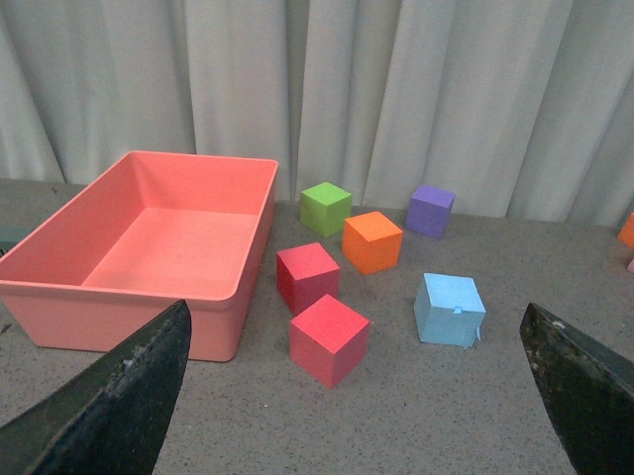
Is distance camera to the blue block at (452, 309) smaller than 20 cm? No.
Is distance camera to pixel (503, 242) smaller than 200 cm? Yes.
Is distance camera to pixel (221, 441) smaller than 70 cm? Yes.
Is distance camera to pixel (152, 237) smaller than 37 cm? No.
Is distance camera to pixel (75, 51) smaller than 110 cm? Yes.
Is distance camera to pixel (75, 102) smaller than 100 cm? Yes.
